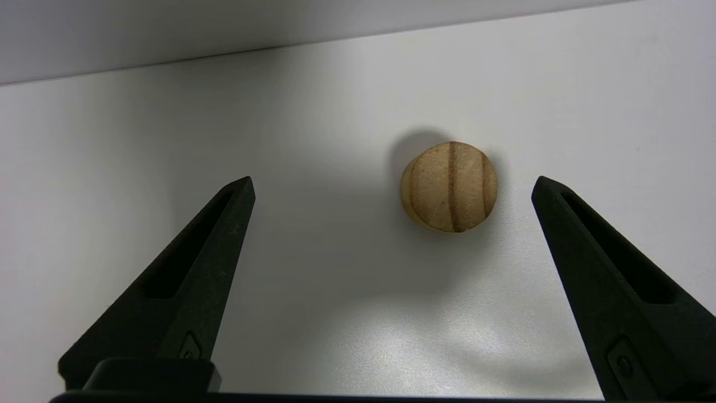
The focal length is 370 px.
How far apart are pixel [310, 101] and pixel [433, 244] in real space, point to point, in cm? Around 8.2 centimetres
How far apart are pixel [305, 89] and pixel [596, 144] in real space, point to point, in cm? Around 13.4 centimetres
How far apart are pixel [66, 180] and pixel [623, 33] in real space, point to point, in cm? Around 25.8 centimetres
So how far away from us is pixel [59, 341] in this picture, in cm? Around 14.8 centimetres
